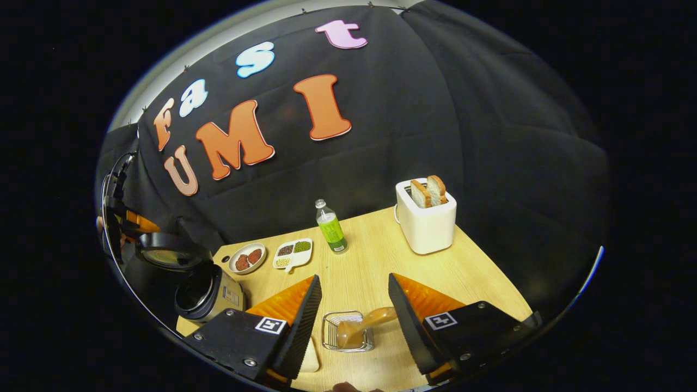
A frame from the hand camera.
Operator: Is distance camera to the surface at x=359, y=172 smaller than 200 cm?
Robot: yes
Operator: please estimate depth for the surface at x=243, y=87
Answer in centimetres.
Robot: Somewhere near 45.3 cm.
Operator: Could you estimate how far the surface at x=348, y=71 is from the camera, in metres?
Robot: Roughly 0.470 m.
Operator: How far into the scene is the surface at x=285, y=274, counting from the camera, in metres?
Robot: It's about 0.484 m away.
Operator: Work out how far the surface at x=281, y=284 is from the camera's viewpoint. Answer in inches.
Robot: About 17.5 in.
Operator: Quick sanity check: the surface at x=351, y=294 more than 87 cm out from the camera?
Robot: no
